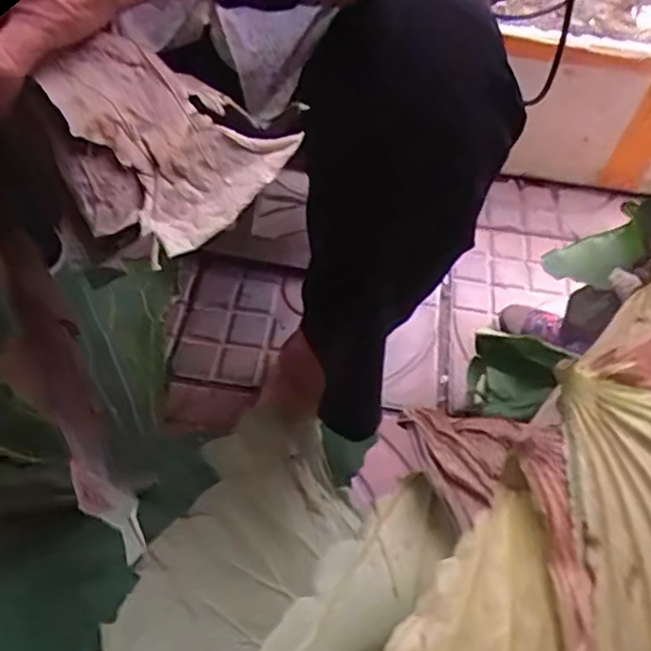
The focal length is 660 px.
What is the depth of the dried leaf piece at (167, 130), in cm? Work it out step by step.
Edge pixels: (33, 77), (255, 198)
Actual span ≈ 10.7 cm
Span in the image = √((255 − 33)² + (198 − 77)²) = 253 px
Distance = focal length × actual span ÷ span in the image = 660 × 10.7 ÷ 253 = 27.9 cm
